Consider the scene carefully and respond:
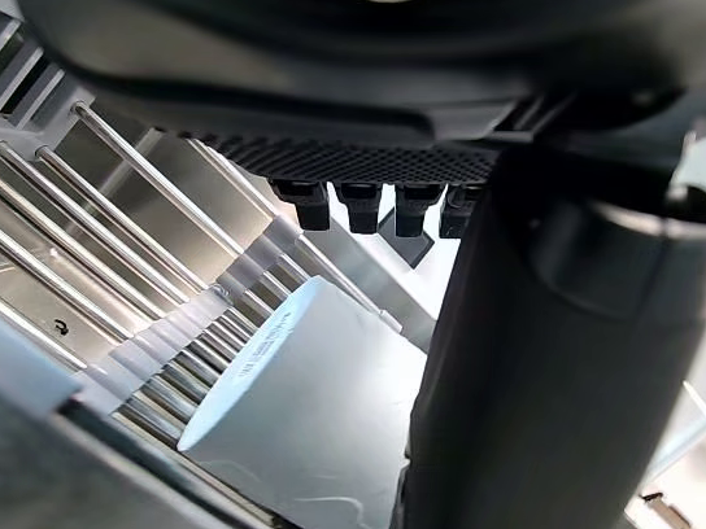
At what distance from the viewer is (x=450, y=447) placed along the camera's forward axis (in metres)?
0.057

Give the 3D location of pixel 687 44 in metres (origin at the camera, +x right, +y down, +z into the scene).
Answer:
(0.035, -0.023, 0.039)

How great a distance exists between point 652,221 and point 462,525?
0.052 meters

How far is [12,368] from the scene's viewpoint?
6.2 centimetres

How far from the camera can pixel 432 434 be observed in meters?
0.061

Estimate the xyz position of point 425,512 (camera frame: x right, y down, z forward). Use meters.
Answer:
(0.013, 0.043, 0.064)

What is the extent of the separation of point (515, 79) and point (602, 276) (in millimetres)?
24

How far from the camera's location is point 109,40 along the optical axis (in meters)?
0.047

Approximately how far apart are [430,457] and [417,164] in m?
0.053

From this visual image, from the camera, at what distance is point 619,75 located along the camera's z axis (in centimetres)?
4.2

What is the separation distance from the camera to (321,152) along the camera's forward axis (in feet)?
0.245

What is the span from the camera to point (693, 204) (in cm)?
4.4

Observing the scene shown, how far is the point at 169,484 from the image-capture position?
0.064 m

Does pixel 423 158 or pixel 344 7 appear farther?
pixel 423 158

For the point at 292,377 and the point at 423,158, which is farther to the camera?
the point at 292,377

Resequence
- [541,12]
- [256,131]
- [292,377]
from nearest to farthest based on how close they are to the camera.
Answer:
[541,12], [256,131], [292,377]

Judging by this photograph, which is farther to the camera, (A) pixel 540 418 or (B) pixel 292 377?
(B) pixel 292 377

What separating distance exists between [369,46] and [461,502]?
0.064 metres

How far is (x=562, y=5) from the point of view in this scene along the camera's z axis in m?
0.037

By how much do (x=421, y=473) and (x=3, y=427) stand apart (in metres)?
0.060

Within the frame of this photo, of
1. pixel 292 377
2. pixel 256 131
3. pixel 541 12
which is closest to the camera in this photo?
pixel 541 12

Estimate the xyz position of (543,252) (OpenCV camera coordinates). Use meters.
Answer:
(0.023, -0.002, 0.044)
